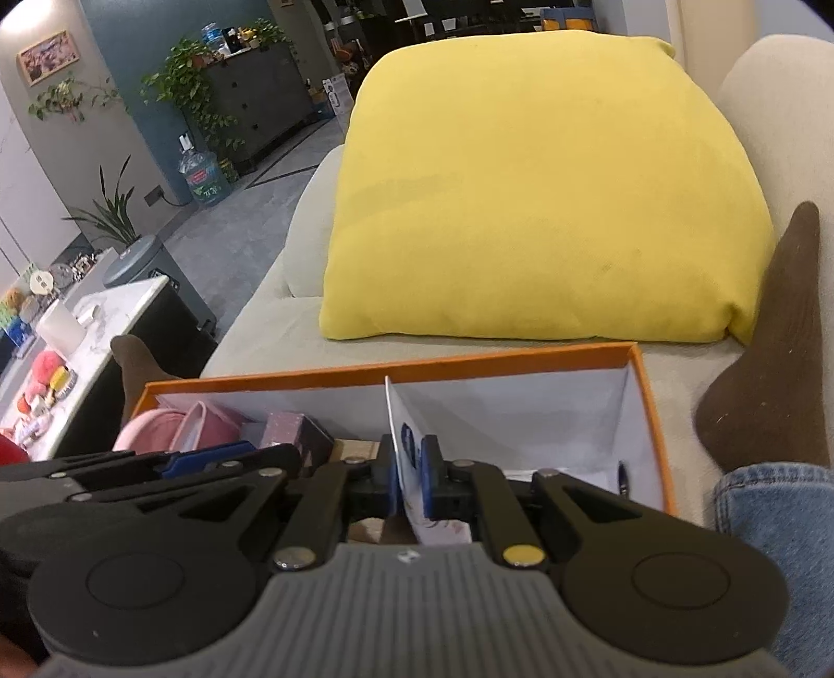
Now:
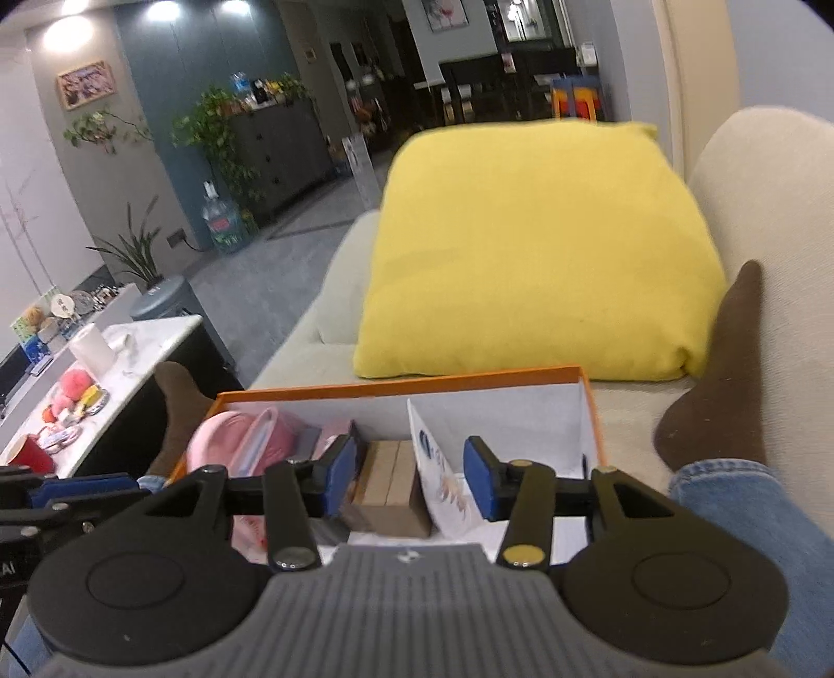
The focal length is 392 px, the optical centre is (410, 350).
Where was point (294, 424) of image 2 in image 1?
[235, 418]
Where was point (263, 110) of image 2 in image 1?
[237, 58]
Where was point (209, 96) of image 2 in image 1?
[179, 49]
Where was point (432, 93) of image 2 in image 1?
[415, 26]
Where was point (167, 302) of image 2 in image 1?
[137, 265]
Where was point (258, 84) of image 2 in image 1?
[231, 32]
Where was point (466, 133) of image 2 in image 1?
[447, 45]
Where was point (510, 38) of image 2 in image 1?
out of view
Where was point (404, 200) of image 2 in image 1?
[373, 122]
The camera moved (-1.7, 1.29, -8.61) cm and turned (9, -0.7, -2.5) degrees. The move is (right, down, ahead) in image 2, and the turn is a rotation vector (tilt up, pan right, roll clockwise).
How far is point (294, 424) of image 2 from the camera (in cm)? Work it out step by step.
Match in image 1: (235, 418)
Lens distortion: too large to triangulate
Estimated depth: about 30.3 cm
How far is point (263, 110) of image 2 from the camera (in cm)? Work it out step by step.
Match in image 1: (237, 58)
Lens distortion: too large to triangulate
Estimated depth: about 264.9 cm
